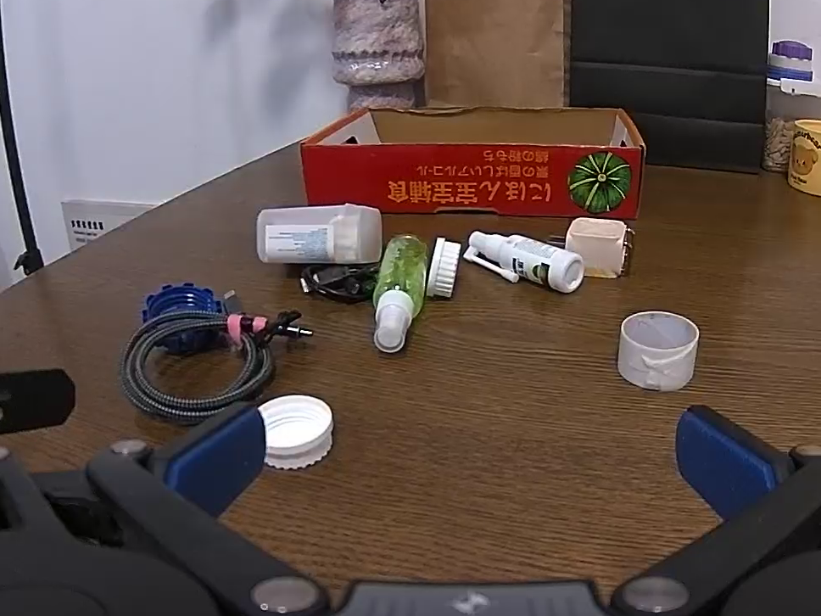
**To decrease the gap between the blue cap seen at (180,308) and the white nasal spray by moving only the blue cap seen at (180,308), do I sweep it left or right in the image? Answer in JSON.**
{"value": "right"}

**Looking from the camera, where would a wedge on the blue cap seen at (180,308) stop it from drifting sideways into the white nasal spray, left or right? Answer in JSON.**
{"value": "right"}

**If this scene were split into depth-ordered layers for compositing, would the layer for the white pill bottle seen at (320,234) sit above the layer for the white screw cap seen at (298,431)? Answer in JSON.**
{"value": "no"}

**If detections are sorted by top-left-origin y in descending order, which comes first, the white screw cap seen at (298,431) or the white nasal spray? Answer in JSON.**
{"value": "the white screw cap"}

**To pan the camera from the beige cube seen at (597,247) toward the green spray bottle seen at (400,281), which way should it not turn, left or right? Answer in JSON.**
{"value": "right"}

